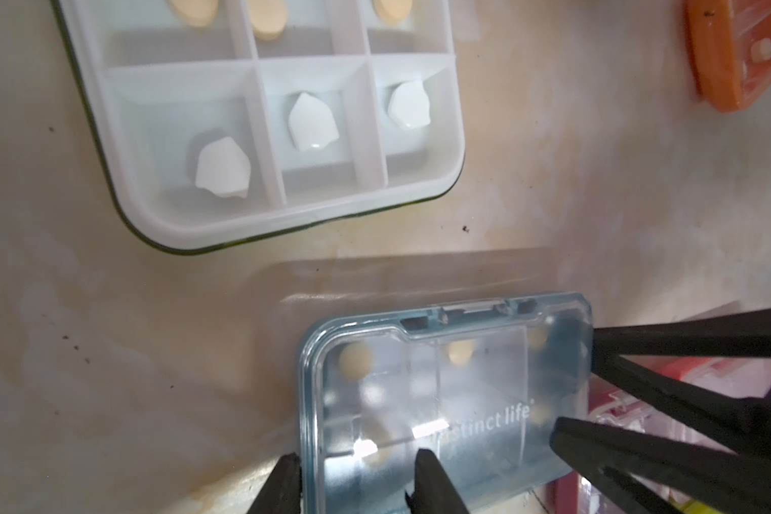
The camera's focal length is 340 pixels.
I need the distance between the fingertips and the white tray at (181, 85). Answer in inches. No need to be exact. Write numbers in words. four inches
